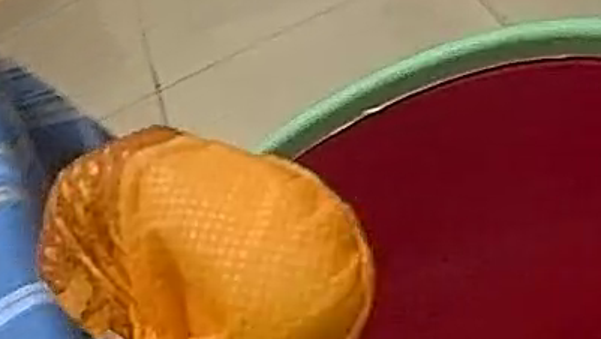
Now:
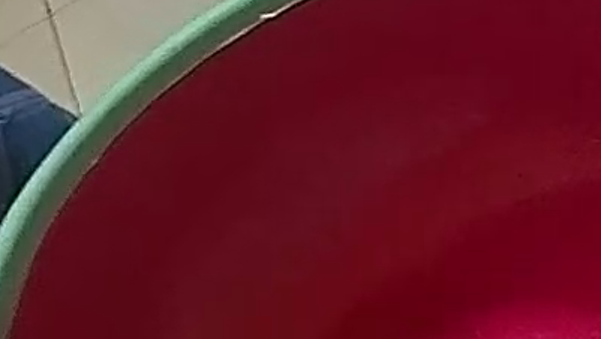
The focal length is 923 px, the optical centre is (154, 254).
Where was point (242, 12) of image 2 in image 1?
[349, 106]
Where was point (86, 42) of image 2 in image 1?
[192, 120]
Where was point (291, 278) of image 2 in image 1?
out of view
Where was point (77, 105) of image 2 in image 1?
hidden
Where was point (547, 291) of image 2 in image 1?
out of view
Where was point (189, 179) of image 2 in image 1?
hidden
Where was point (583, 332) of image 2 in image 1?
out of view
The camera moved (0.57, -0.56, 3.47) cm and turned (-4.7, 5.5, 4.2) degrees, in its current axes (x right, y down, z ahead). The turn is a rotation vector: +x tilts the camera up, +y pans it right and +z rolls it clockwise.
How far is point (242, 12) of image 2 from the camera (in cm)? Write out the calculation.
Same point in image 1: (349, 106)
Lens distortion: too large to triangulate
Depth by eye ≈ 30.2 cm
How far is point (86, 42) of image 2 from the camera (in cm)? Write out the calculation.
Same point in image 1: (192, 120)
Lens distortion: small
Corrected for the turn = (192, 120) rotated by (4.7, -5.5, -4.2) degrees = (90, 42)
Parallax in x = 90 - 86 = 4 px, too small to triangulate
Depth by eye ≈ 131.7 cm
